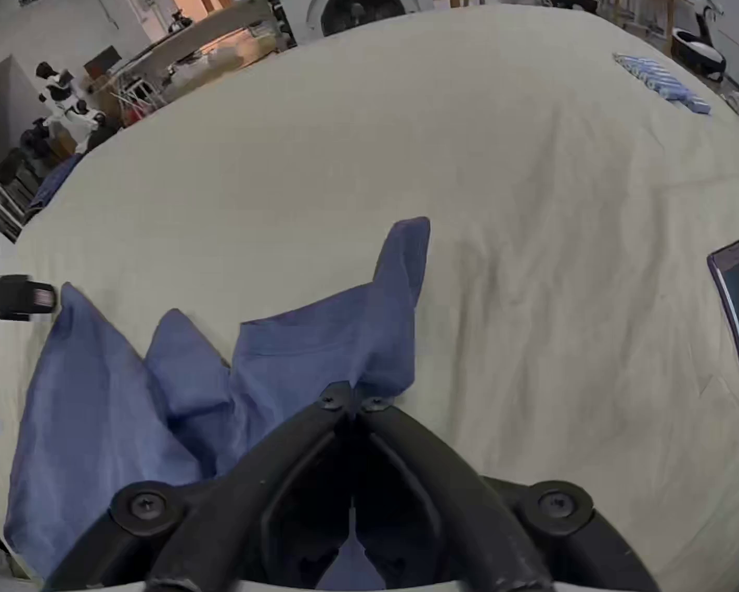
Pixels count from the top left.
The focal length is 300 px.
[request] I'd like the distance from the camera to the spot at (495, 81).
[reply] 289 millimetres
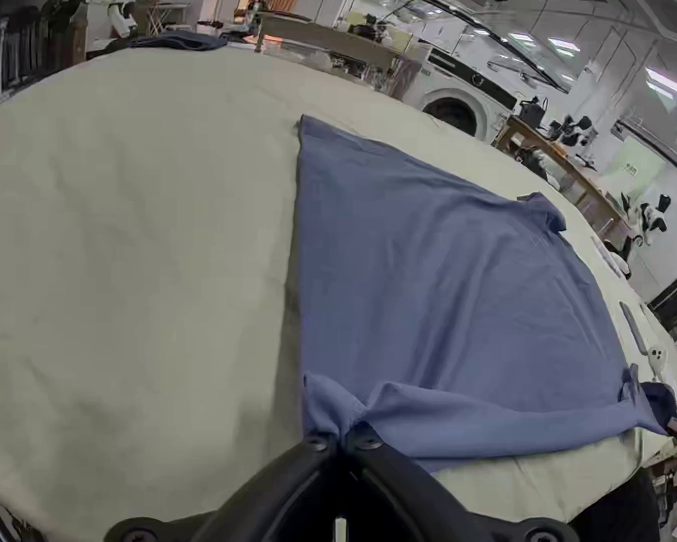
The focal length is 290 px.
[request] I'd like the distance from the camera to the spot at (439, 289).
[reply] 258 millimetres
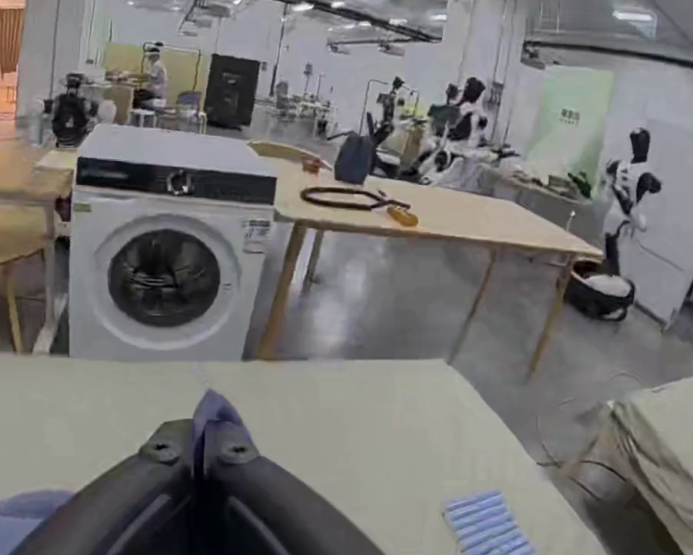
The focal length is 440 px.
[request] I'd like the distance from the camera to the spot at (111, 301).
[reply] 1207 millimetres
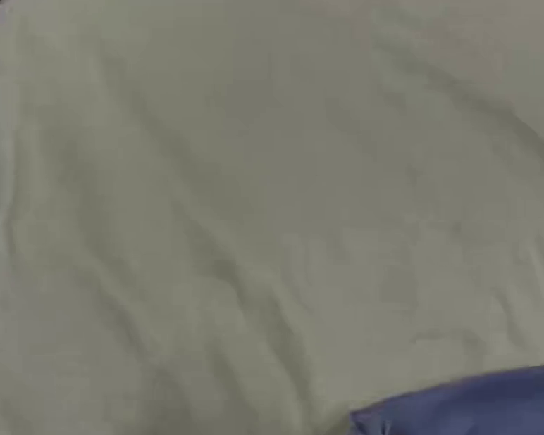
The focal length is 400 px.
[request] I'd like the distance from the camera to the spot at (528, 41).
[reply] 242 millimetres
